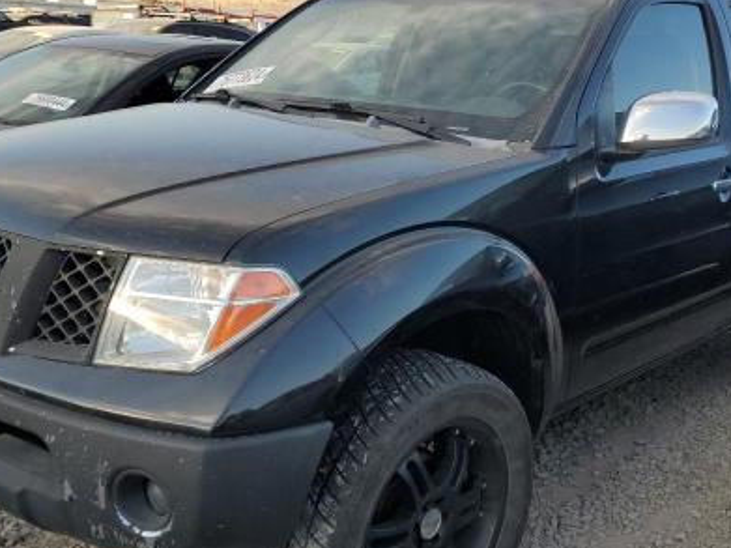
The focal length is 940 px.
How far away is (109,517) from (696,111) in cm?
190

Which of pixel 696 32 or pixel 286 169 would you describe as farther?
pixel 696 32

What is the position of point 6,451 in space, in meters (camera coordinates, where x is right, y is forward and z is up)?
(-0.77, 2.03, -0.38)

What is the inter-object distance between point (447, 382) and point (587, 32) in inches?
50.5

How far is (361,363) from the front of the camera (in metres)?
1.99

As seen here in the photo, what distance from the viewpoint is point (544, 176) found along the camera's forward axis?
2.56m

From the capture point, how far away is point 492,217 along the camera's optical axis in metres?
2.42

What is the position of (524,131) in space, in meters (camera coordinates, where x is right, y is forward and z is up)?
(0.45, 2.66, 0.40)

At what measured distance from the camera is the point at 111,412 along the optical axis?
1.86 metres

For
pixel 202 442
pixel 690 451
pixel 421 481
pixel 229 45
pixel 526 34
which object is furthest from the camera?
pixel 229 45

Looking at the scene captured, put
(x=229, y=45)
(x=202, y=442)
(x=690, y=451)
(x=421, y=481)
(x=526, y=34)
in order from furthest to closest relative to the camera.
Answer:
(x=229, y=45)
(x=690, y=451)
(x=526, y=34)
(x=421, y=481)
(x=202, y=442)

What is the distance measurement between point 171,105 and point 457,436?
5.29ft

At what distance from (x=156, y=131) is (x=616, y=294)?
4.83ft

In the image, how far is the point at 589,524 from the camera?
3073mm

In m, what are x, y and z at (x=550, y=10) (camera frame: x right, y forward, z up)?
(0.59, 2.99, 0.84)

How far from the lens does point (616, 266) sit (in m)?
2.85

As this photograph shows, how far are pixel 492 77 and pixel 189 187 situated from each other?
1123 millimetres

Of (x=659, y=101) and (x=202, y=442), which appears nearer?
(x=202, y=442)

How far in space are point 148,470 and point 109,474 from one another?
0.32 feet

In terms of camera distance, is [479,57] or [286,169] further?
[479,57]

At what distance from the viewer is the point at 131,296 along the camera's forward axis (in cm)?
194

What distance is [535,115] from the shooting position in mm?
2688

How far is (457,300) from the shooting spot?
2.25 m
